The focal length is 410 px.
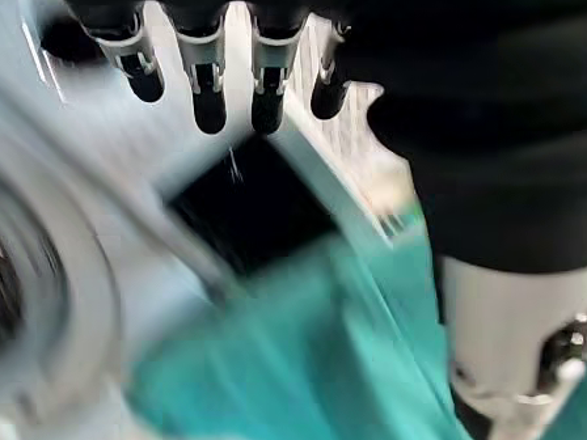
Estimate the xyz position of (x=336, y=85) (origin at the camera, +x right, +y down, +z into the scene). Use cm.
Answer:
(1.6, -5.1, 15.7)

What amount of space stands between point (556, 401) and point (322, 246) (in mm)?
233

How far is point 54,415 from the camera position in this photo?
36.8cm

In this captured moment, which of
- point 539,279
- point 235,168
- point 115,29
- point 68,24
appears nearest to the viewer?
point 539,279

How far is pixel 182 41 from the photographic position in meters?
0.133

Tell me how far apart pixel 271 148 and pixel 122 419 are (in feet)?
0.971

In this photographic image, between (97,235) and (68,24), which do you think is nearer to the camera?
(68,24)

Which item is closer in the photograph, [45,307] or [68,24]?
[68,24]

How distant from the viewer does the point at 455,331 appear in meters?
0.089

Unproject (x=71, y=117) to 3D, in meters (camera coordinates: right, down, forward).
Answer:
(-0.142, -0.066, 0.250)

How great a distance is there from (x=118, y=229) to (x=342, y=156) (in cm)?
17.5

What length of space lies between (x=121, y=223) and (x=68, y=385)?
17.9 cm

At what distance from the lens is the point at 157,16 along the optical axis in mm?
237

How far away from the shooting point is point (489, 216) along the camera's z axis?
67 mm

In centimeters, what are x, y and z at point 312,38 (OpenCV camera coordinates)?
(1.2, -12.0, 27.3)

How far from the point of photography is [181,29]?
0.123 metres

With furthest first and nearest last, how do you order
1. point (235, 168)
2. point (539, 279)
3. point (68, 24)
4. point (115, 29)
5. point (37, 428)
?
point (37, 428), point (235, 168), point (68, 24), point (115, 29), point (539, 279)

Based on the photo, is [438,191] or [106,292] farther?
[106,292]

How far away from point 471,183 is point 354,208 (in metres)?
0.248

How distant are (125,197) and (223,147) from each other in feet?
0.257

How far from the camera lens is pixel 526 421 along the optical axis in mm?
95

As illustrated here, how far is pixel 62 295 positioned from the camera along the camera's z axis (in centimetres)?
31.4

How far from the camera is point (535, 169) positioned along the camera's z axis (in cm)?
5.8
